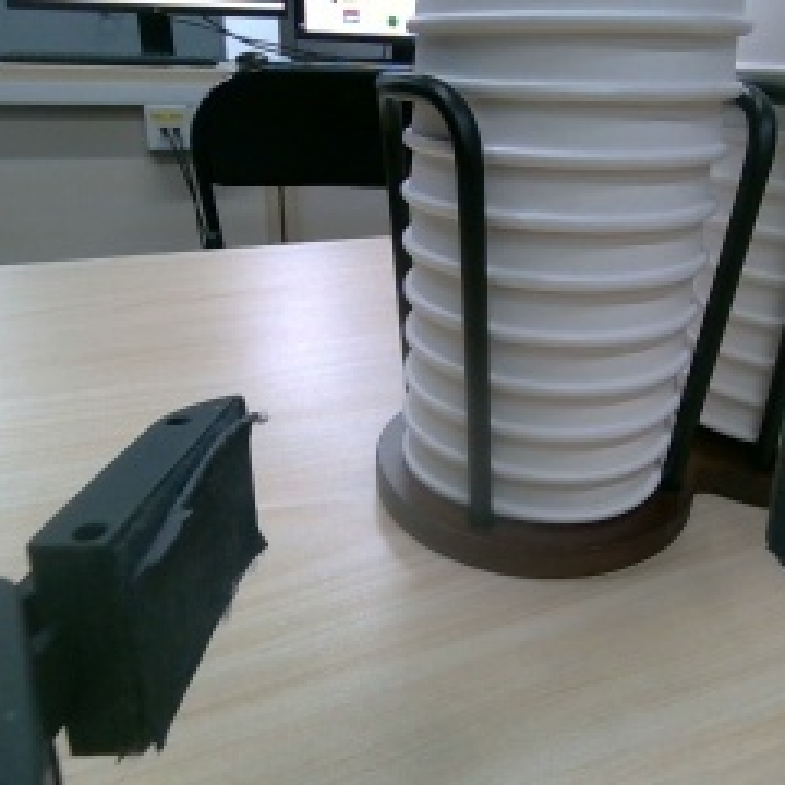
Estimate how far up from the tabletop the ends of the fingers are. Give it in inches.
3.2 in
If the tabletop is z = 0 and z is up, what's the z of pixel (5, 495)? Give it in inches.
0.0 in
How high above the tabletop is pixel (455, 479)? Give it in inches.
0.8 in
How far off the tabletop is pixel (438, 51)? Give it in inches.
5.3 in
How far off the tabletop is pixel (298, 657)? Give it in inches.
0.0 in
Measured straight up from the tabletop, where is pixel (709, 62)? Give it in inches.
5.4 in
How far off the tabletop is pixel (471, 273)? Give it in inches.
3.4 in
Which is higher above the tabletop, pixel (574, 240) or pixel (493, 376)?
pixel (574, 240)
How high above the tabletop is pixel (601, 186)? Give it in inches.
4.3 in
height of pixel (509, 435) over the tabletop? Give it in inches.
1.6 in
